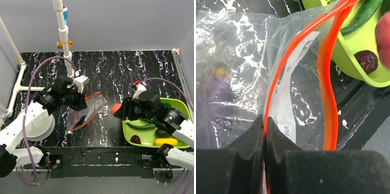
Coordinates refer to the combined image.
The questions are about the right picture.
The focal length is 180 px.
est. distance the purple eggplant at pixel 206,105 to the bag at pixel 220,81 (inches): 1.9
distant one of the surface at 365,91, the surface at 218,135: surface at 365,91
the bag at pixel 220,81 distance from viewpoint (inches): 11.2
measured depth of the purple eggplant at pixel 206,105 (inches): 10.9
the surface at 385,66 distance to camera (inches): 6.7
the surface at 230,61 distance to camera (inches): 11.4
sensor-to-surface at 307,137 distance (inches): 14.8
